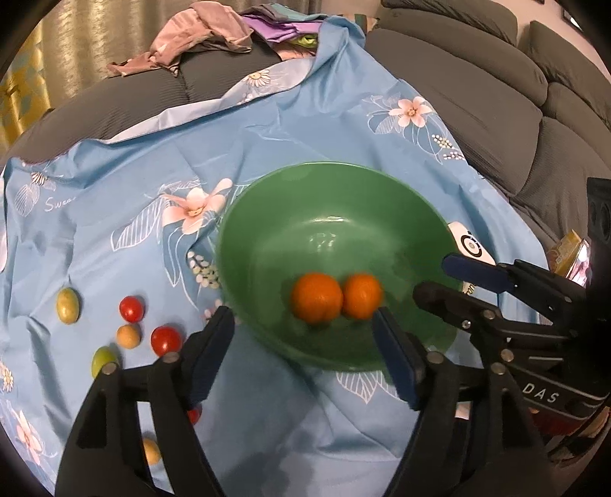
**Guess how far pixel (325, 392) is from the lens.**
Pixel (325, 392) sits 6.6 in from the camera.

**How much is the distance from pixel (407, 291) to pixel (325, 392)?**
From pixel (407, 291) to pixel (325, 392) it is 5.0 in.

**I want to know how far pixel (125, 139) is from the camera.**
Pixel (125, 139) lies at roughly 13.2 in from the camera.

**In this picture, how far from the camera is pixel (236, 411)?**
Pixel (236, 411) has a depth from the camera of 6.0 in.

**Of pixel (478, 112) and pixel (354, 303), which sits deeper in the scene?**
From the camera's viewpoint, the farther of pixel (478, 112) and pixel (354, 303) is pixel (478, 112).

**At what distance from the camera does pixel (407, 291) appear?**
From the lens, pixel (407, 291) is about 8.8 in away.

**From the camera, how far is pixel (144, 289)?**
The distance between the lens and pixel (144, 289) is 8.4 in.

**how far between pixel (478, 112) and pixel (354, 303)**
The Euclidean distance from pixel (478, 112) to pixel (354, 303) measures 26.0 in.

